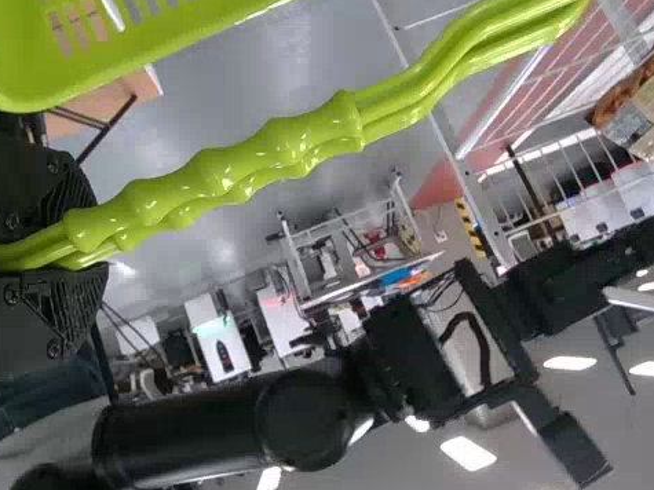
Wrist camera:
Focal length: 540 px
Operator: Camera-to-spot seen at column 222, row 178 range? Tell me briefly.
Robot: Maybe 0.162m.
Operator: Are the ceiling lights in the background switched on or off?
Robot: Switched on
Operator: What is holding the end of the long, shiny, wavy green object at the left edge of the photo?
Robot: The black gripper
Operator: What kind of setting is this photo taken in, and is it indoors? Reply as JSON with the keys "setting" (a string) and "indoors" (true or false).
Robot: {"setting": "robotics lab or workshop", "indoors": true}
